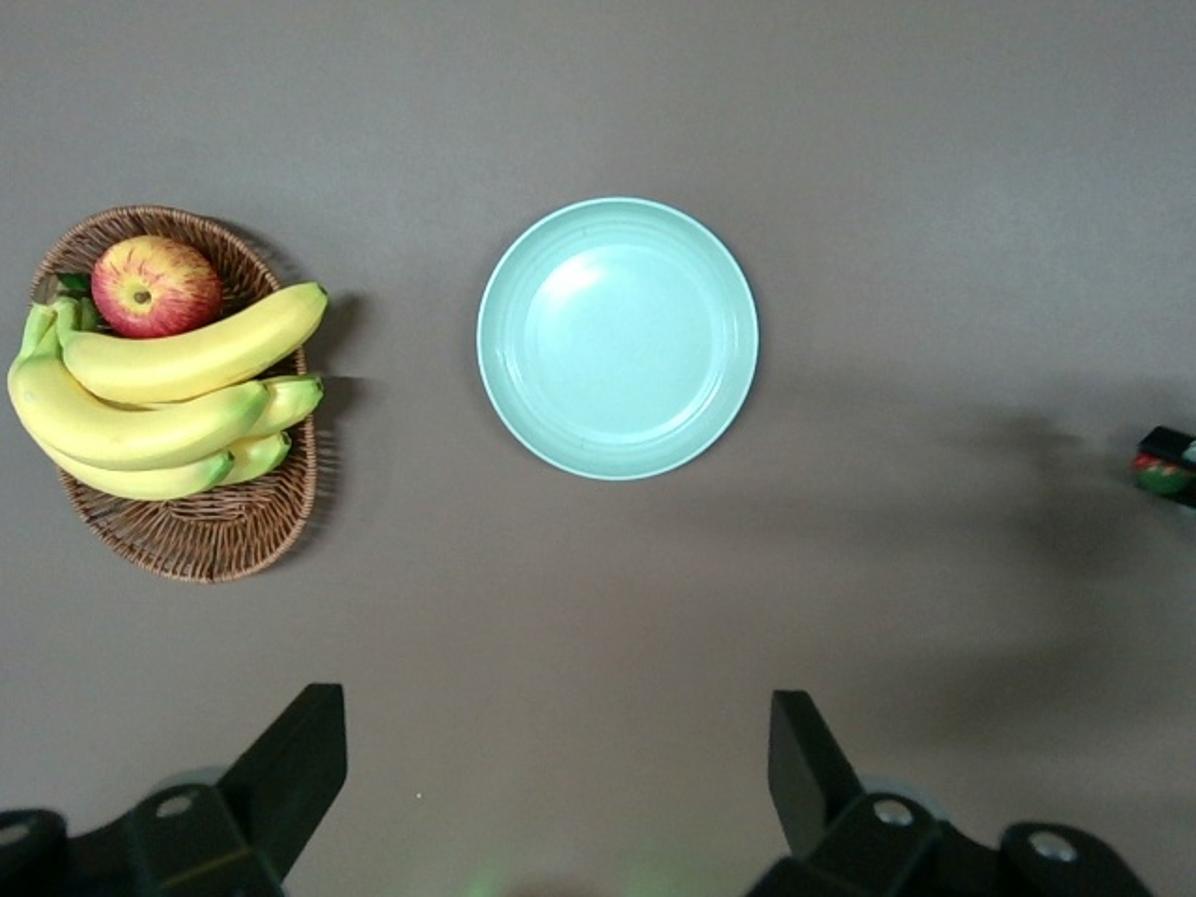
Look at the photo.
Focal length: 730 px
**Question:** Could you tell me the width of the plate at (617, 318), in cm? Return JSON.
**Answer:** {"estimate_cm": 19.8}

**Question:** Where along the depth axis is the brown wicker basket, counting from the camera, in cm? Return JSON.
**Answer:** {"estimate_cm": 57.1}

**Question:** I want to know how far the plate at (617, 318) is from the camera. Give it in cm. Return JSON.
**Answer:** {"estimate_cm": 52.8}

